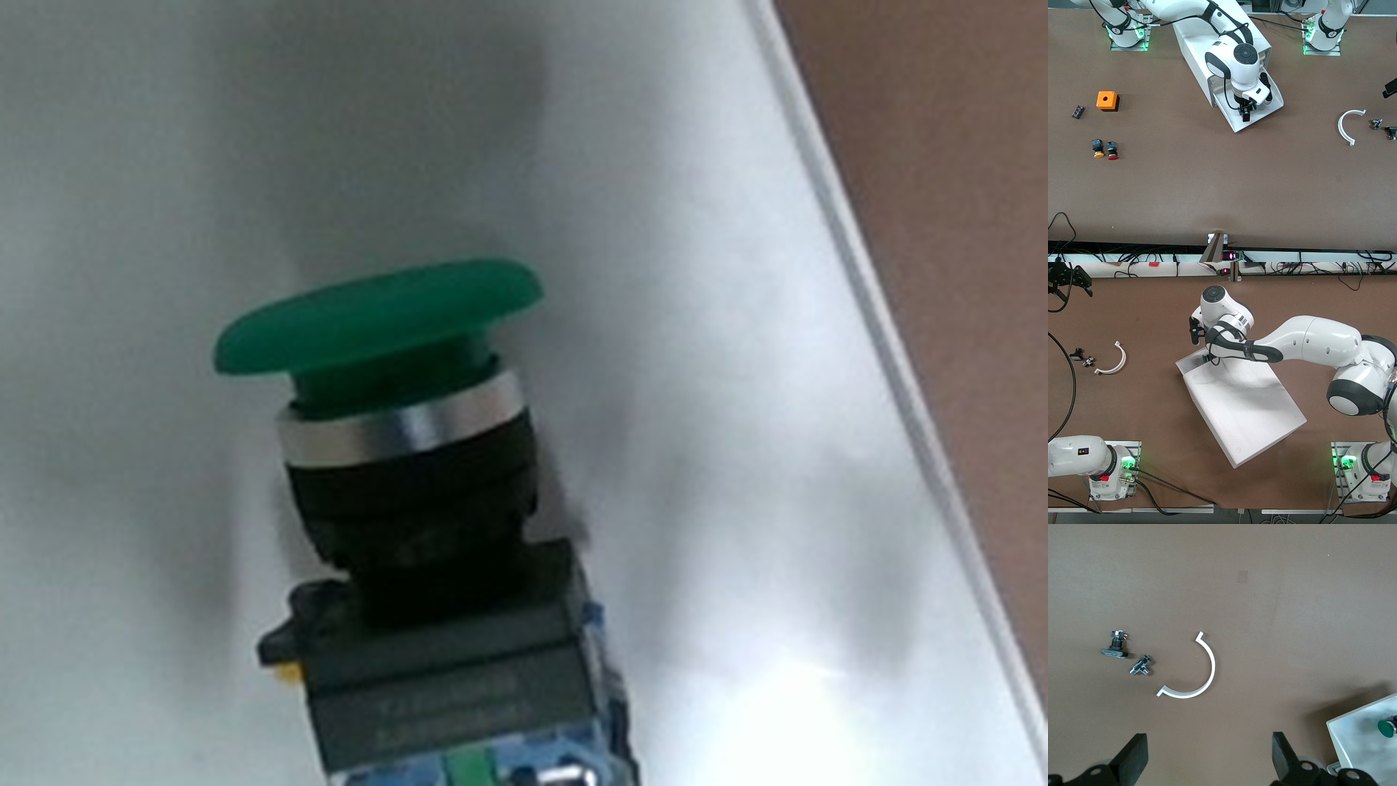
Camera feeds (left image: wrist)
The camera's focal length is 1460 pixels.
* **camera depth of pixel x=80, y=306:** 24.8 cm
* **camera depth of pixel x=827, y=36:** 25.6 cm
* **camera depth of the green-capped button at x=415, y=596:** 21.3 cm
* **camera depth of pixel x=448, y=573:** 21.4 cm
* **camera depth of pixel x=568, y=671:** 20.8 cm
